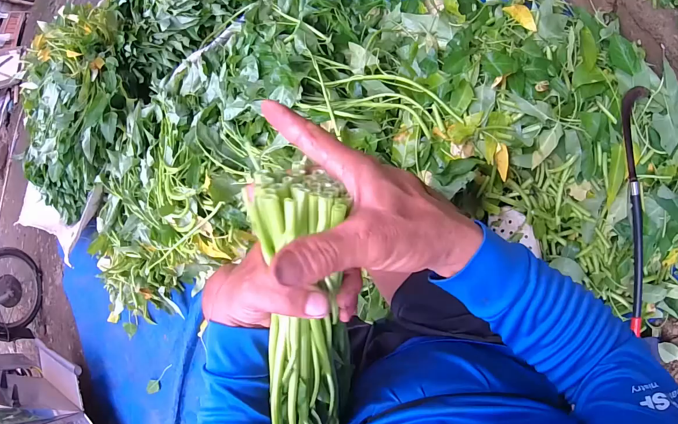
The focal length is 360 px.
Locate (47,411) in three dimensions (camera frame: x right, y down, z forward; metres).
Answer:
(-1.262, 0.823, 0.962)

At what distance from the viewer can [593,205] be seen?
0.567 metres

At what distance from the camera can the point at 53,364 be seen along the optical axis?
1096mm

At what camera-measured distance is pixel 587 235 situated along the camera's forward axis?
598mm

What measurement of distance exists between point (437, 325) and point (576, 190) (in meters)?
0.423

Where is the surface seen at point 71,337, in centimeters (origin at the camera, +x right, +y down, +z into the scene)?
(-138.8, 61.5, 138.2)

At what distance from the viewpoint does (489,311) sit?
0.265m

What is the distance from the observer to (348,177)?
0.799ft

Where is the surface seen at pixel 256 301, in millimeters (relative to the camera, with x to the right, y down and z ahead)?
(-64, 69, 265)

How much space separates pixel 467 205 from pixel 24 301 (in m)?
2.538

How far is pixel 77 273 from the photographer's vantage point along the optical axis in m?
1.360

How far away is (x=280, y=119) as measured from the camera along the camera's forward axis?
0.271 metres

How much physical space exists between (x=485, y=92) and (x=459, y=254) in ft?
1.765

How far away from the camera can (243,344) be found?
314 mm

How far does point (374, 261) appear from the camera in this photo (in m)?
0.218

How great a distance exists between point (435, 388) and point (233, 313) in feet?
0.726

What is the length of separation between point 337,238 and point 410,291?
0.285m
